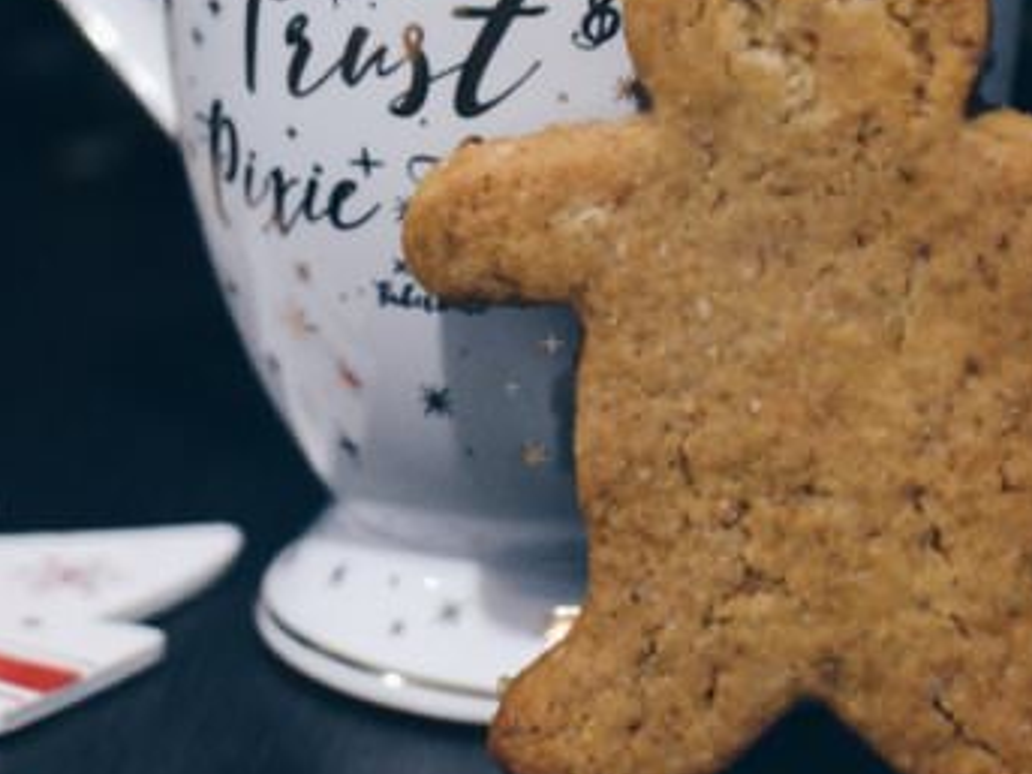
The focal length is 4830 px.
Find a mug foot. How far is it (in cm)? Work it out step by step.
Position in the image: (413, 615)
Opposite edges: (254, 606), (567, 621)
Apparent span = √((567 − 254)² + (621 − 606)²) = 313 px
True span ≈ 3.0 cm
Distance from the camera = focal length × true span / apparent span = 4830 × 3.0 / 313 = 46.3 cm
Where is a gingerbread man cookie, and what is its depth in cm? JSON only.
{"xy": [819, 356], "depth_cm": 41.1}
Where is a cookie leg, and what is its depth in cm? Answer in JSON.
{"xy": [1003, 736], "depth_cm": 40.9}
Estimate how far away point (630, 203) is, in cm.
41.3
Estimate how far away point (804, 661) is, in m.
0.413
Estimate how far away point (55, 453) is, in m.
0.513
